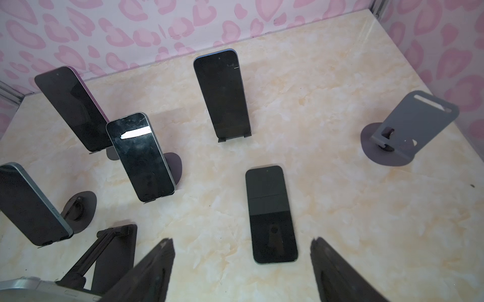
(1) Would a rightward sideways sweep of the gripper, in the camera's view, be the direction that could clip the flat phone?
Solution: yes
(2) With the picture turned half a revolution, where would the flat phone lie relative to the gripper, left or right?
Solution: left
